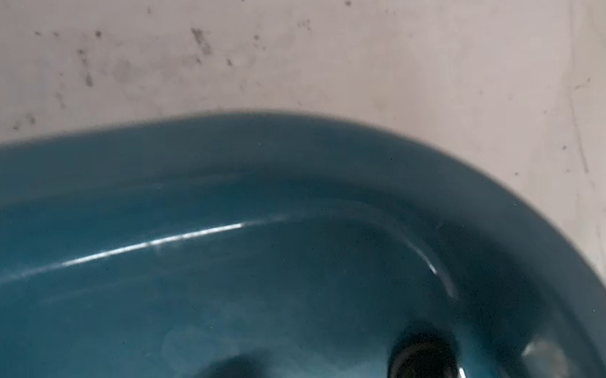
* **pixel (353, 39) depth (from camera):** 114 millimetres
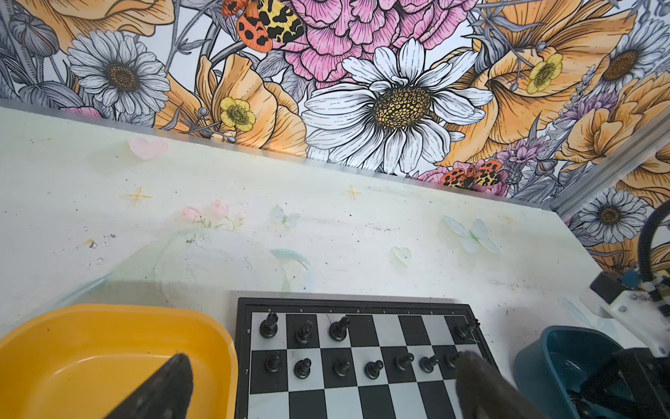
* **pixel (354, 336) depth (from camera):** 325 millimetres
